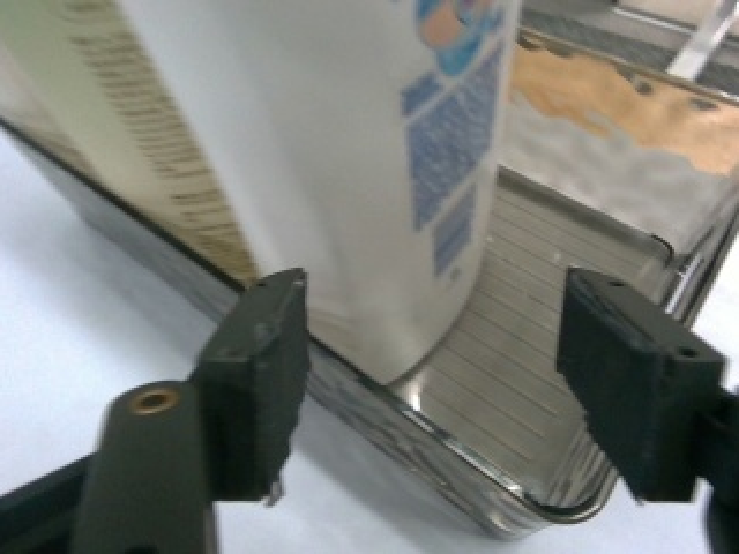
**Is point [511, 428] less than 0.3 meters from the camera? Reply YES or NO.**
YES

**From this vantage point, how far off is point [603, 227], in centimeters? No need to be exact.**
Around 23 centimeters.

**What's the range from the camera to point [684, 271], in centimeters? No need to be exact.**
Its depth is about 17 centimeters.

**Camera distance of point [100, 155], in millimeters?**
147 millimeters, roughly.

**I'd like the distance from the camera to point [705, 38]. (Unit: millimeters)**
The camera is 1226 millimeters from point [705, 38].

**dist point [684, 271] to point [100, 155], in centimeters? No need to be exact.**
Close to 19 centimeters.

